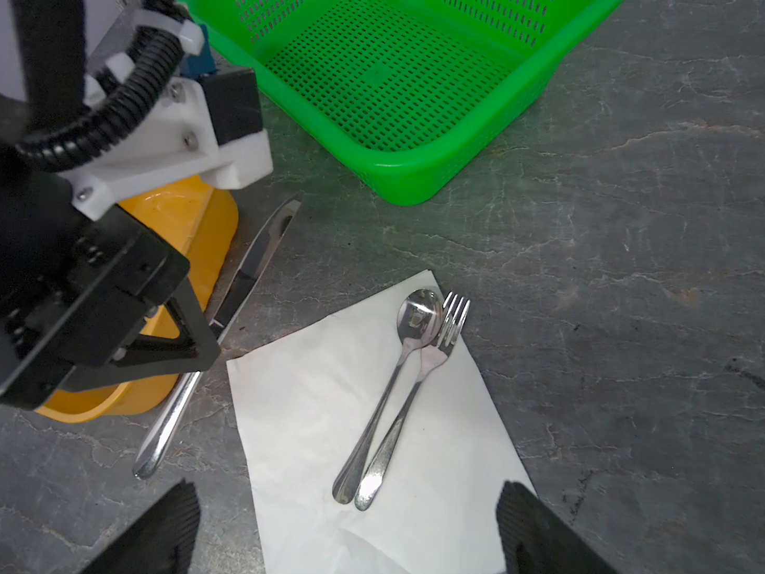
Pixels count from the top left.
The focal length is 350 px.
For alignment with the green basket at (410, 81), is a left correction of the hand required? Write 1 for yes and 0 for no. 0
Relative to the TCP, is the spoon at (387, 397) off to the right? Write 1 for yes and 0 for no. 1
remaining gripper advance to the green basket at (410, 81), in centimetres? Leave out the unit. 37.7
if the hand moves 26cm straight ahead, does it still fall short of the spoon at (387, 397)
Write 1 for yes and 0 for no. 0
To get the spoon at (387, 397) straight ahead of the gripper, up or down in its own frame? down
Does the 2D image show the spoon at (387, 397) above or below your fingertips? above
